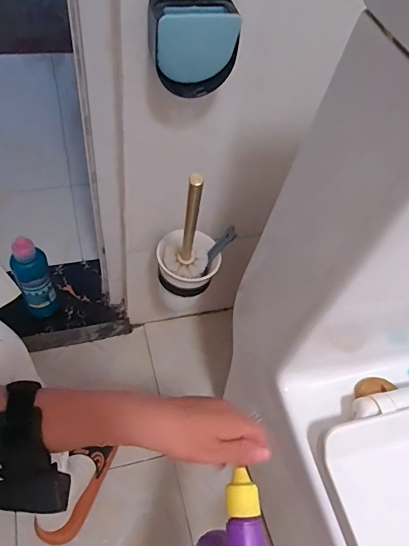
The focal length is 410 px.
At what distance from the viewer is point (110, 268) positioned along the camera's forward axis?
0.817m

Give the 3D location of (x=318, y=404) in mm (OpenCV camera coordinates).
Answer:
(134, 155, 485)

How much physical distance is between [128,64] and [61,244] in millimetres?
755

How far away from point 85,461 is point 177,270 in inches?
14.74

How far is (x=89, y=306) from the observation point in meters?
0.894

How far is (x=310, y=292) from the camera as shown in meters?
0.382

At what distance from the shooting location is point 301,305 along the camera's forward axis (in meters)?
0.405

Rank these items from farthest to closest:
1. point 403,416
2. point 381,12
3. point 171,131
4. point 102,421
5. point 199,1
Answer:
1. point 171,131
2. point 403,416
3. point 199,1
4. point 102,421
5. point 381,12

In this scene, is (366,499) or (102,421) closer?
(102,421)

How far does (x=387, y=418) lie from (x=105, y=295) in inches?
25.09

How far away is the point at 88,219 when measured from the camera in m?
1.080

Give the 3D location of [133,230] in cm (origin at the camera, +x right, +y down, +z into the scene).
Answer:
(-12.0, -7.2, 68.4)

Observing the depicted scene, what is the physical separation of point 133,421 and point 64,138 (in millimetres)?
1406

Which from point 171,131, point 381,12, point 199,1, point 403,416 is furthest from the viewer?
point 171,131

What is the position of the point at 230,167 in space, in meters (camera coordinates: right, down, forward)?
(0.038, -0.159, 0.617)

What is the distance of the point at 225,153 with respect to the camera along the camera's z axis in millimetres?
594

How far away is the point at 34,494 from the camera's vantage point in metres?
0.315

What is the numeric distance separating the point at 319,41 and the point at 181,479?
73.8 centimetres

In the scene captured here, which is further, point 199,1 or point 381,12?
point 199,1

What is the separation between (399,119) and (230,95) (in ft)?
0.986

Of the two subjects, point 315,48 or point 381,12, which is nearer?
point 381,12

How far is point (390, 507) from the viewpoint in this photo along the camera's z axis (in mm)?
413

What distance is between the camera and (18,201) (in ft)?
3.505
